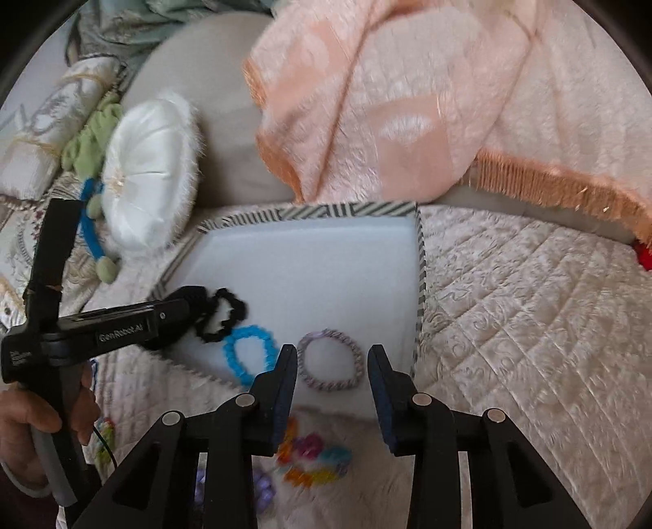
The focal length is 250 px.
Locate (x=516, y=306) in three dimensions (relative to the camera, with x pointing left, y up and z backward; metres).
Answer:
(-0.178, -0.017, -0.189)

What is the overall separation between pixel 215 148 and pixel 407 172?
0.38 m

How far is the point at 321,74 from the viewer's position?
0.786ft

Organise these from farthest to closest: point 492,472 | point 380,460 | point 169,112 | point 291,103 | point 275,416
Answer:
point 169,112, point 291,103, point 380,460, point 275,416, point 492,472

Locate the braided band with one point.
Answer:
(330, 360)

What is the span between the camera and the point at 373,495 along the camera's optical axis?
4.98 inches

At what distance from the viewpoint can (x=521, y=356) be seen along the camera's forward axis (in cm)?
15.9

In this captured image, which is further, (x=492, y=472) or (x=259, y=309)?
(x=259, y=309)

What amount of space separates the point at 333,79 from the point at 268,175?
9.11 inches

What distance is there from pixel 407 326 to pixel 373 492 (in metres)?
0.14

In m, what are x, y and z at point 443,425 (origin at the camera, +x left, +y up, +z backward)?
(-0.035, -0.041, -0.063)

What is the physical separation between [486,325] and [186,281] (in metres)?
0.38

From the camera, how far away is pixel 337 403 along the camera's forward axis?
0.18 meters

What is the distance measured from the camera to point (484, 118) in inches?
7.37

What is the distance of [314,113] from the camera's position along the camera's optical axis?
27.5cm

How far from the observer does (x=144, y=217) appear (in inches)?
14.70

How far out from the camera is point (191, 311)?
10.28 inches

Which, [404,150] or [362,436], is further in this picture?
[404,150]
